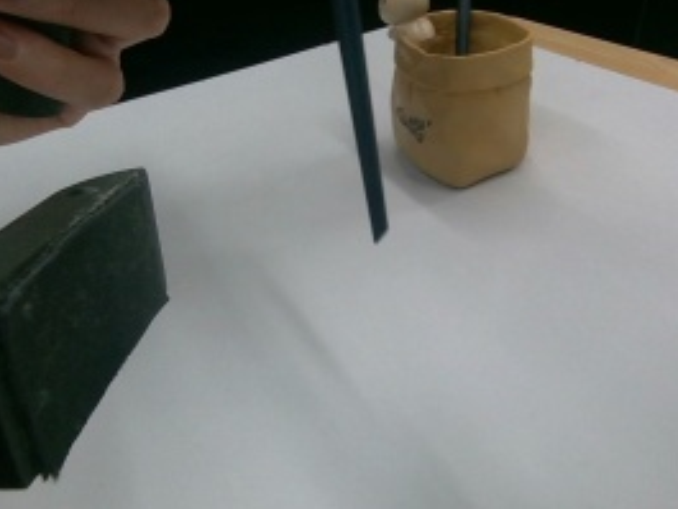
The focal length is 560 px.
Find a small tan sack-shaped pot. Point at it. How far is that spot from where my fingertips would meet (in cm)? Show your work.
Where the fingertips would meet: pixel (449, 239), depth ≈ 11.2 cm
Small tan sack-shaped pot: pixel (461, 95), depth ≈ 27.7 cm
Ahead = object depth - fingertip depth = 27.7 - 11.2 = 16.5 cm
Right of the fingertips ≈ 1.9 cm
Down from the fingertips ≈ -6.2 cm
Total distance = sqrt(ahead^2 + right^2 + down^2) = sqrt(16.5^2 + 1.9^2 + (-6.2)^2) = 17.7 cm
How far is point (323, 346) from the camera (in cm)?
22.4
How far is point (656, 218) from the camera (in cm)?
27.3
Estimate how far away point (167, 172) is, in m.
0.351
